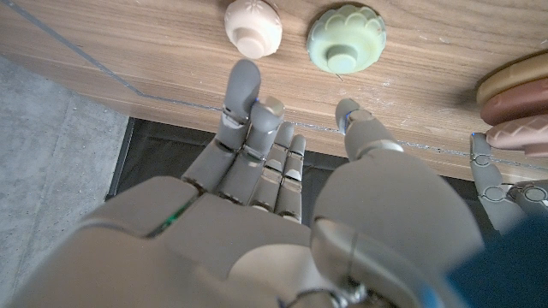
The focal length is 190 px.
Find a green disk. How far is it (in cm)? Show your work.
Location: (347, 38)
Edges: (307, 39), (385, 39)
Span in pixels = 385 − 307 = 78 px
Real span ≈ 6.1 cm
Distance from the camera = focal length × real span ÷ span in pixels = 190 × 6.1 ÷ 78 = 14.9 cm
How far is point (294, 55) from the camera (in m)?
0.21
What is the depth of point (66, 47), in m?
0.28
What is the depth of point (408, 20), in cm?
14.6
